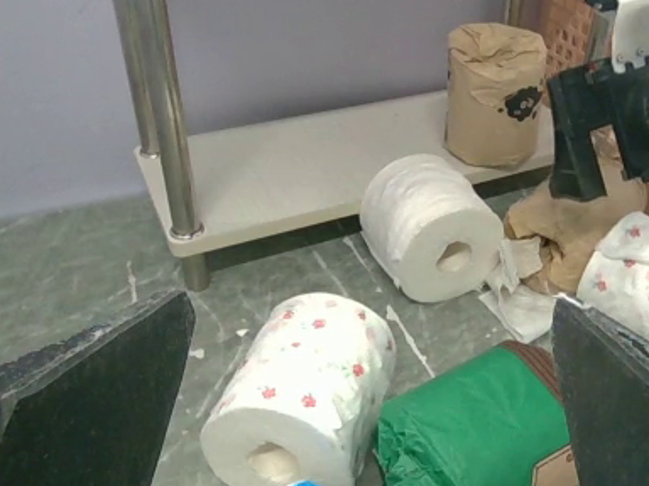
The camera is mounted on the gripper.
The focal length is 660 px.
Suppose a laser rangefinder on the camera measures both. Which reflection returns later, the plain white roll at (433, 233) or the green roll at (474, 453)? the plain white roll
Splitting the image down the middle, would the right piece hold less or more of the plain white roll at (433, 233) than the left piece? more
